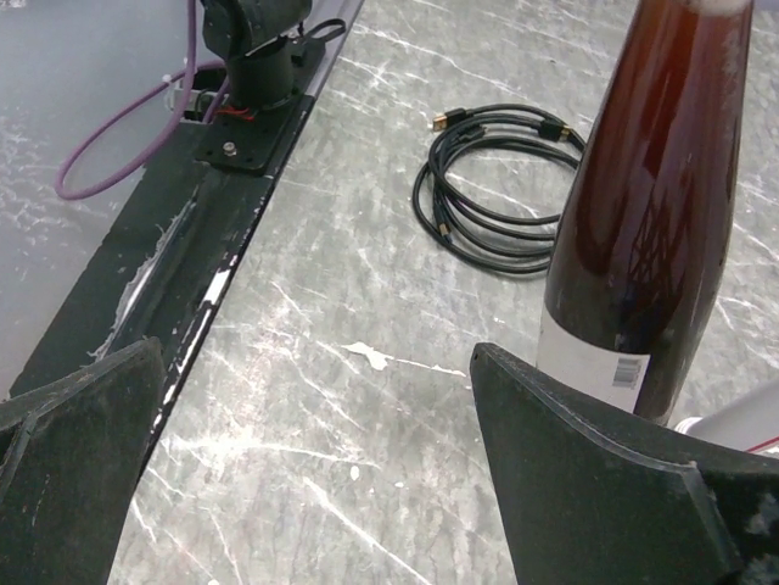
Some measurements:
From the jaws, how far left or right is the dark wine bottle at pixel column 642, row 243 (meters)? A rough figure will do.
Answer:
0.13 right
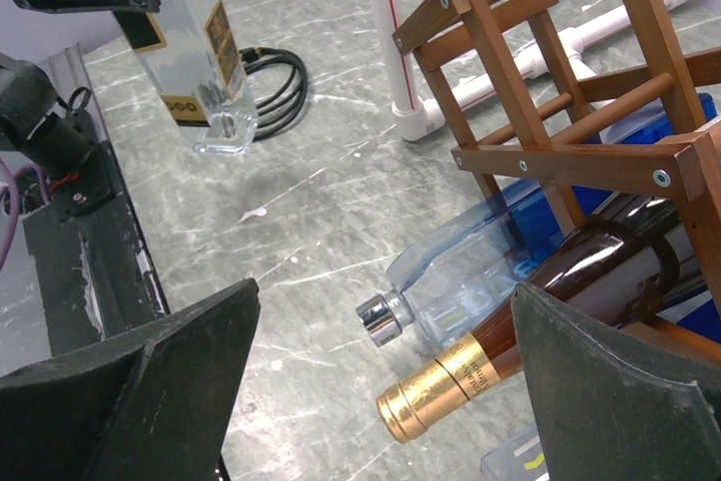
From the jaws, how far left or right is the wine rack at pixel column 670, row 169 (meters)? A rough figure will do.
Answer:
0.11 right
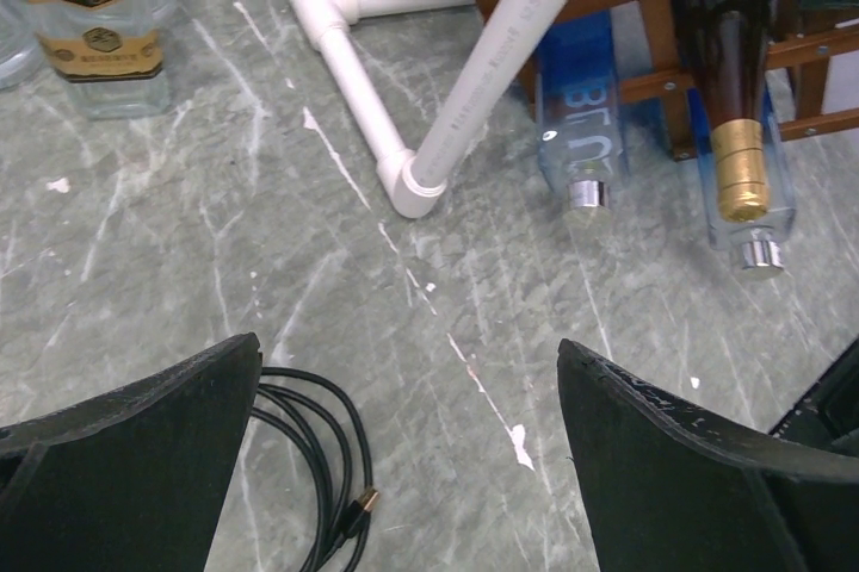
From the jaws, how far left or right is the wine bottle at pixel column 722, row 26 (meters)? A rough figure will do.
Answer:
0.21 right
